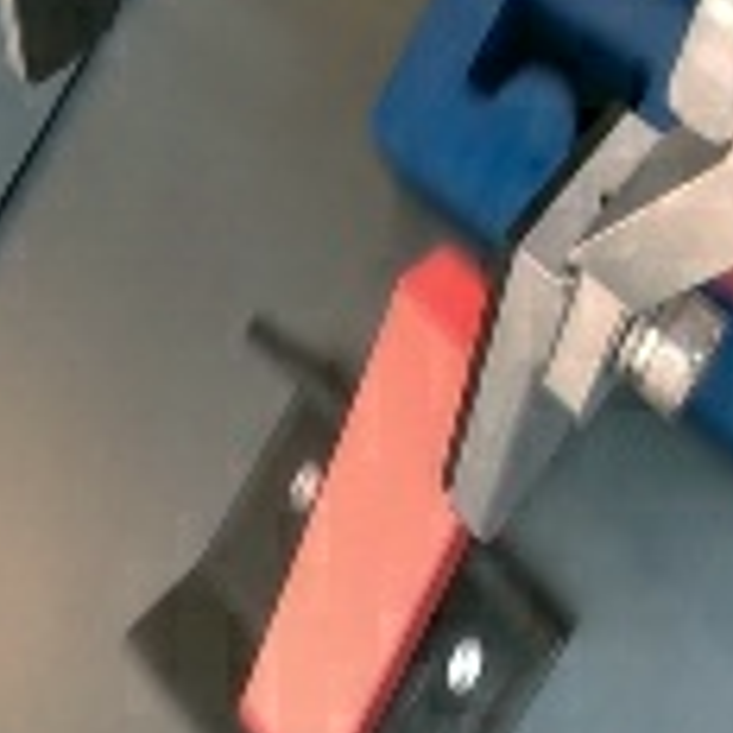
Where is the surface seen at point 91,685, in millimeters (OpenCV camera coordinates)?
(-114, 100, 397)

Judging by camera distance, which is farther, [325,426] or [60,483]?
[60,483]

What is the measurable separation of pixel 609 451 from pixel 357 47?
15.2cm

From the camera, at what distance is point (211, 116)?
1.348ft

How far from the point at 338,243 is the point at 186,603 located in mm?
121

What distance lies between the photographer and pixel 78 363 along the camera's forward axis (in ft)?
1.357

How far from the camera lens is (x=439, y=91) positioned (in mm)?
336

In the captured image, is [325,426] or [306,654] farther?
[325,426]

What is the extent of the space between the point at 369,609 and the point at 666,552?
112 millimetres

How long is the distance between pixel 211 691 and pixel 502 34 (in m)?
0.200

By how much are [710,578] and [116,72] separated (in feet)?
0.916

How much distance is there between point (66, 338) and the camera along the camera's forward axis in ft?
1.368

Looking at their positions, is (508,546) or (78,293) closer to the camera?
(508,546)

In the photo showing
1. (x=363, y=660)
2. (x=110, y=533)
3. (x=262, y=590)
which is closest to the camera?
(x=363, y=660)

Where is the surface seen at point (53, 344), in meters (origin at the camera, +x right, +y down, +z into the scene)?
(-0.137, -0.008, 0.418)

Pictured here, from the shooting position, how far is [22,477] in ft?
1.361

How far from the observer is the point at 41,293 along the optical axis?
1.384 feet

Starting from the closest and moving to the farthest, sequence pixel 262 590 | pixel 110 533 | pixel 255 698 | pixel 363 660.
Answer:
pixel 363 660 → pixel 255 698 → pixel 262 590 → pixel 110 533

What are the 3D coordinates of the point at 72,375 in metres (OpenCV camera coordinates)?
(-0.127, 0.003, 0.414)

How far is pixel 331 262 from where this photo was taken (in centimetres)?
39.1

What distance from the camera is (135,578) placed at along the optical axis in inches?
15.63

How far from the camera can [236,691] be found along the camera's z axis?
0.358m
